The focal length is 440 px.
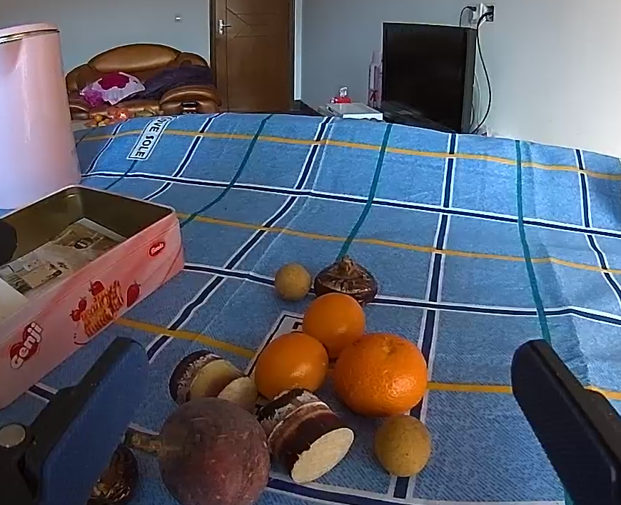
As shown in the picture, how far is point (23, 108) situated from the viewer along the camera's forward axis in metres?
0.41

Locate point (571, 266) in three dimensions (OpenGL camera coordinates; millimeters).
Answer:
(221, -16, -327)

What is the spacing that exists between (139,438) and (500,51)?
1.77m

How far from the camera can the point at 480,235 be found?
38.3 centimetres

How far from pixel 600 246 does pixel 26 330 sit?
471 millimetres

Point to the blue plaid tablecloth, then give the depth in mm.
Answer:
(466,224), 402 mm

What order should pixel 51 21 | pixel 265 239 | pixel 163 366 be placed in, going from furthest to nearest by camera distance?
pixel 51 21
pixel 265 239
pixel 163 366

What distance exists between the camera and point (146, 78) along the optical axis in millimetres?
3406

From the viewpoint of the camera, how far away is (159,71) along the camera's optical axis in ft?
11.39

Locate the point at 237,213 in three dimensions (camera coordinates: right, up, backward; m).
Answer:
(-0.073, 0.038, -0.432)

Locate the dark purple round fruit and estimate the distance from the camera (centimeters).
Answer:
(214, 456), 14.7 centimeters

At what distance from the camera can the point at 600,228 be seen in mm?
386

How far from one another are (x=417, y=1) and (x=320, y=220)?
210.3 centimetres

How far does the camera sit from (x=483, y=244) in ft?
1.21

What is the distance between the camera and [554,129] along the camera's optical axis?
4.284ft

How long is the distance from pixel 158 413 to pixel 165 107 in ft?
10.81

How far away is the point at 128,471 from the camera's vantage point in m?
0.17

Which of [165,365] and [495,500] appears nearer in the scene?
[495,500]

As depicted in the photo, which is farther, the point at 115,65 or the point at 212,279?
the point at 115,65
